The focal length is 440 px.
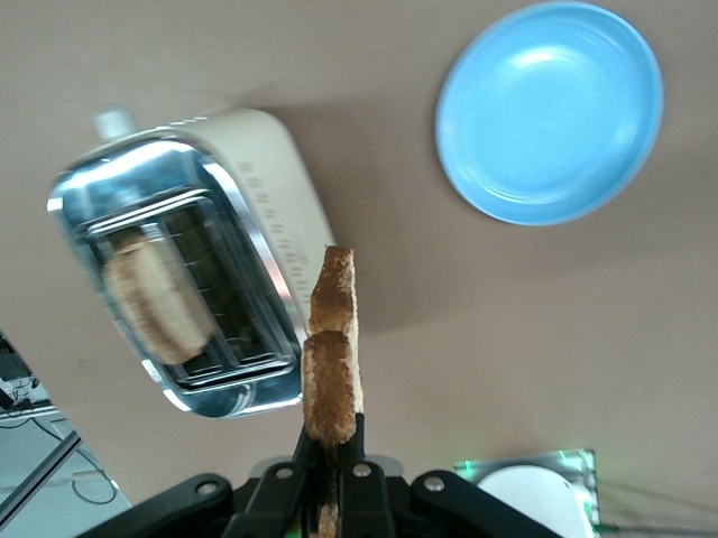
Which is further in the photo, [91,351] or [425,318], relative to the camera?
[91,351]

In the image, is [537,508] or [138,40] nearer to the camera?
[138,40]

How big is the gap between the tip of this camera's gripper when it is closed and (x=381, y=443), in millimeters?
512

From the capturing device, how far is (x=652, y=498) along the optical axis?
0.626 meters

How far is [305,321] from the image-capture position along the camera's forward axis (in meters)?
0.359

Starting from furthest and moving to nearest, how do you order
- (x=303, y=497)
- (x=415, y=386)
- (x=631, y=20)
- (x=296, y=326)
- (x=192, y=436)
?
(x=192, y=436) → (x=415, y=386) → (x=631, y=20) → (x=296, y=326) → (x=303, y=497)

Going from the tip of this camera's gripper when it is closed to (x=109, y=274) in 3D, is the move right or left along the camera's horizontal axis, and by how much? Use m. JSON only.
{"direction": "left", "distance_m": 0.165}

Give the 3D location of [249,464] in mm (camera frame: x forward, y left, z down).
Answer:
(691, 180, 305)

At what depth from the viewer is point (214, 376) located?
37.9 centimetres

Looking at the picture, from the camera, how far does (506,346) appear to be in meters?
0.545

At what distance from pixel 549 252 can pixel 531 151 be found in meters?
0.119

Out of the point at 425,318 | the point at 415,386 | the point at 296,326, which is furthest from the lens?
the point at 415,386

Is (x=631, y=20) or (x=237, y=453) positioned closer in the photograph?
(x=631, y=20)

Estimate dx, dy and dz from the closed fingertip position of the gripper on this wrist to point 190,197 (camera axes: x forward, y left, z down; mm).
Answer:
(142, 111, -116)

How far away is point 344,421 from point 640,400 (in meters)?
0.569

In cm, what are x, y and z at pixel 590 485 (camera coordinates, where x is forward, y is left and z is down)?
(62.9, -33.3, 31.0)

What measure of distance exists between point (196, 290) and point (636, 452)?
613 mm

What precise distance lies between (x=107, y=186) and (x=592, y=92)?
16.69 inches

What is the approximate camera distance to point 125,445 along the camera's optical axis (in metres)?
0.702

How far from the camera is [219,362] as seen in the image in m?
0.374

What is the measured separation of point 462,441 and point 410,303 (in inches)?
9.35

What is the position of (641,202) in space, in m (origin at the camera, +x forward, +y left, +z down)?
(0.451, -0.292, -0.075)

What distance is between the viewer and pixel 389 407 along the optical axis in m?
0.607

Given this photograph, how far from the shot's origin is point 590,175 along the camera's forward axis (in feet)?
1.424

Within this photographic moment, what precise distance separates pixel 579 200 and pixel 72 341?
26.87 inches

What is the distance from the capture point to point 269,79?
43.7cm

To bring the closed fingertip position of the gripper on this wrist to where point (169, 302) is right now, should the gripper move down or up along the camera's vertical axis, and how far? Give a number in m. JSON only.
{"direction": "up", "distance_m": 0.041}
